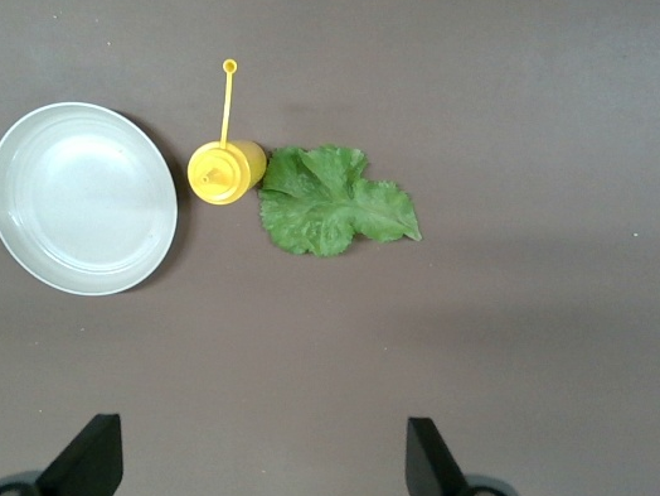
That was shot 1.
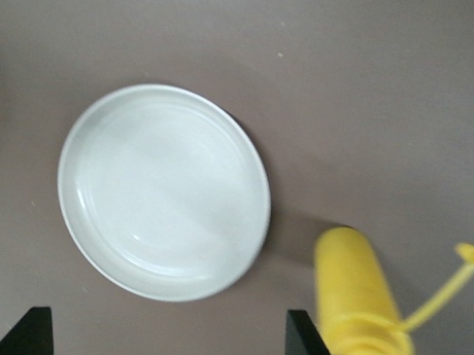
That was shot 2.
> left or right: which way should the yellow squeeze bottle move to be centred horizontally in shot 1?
right
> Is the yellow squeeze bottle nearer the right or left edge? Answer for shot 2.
right
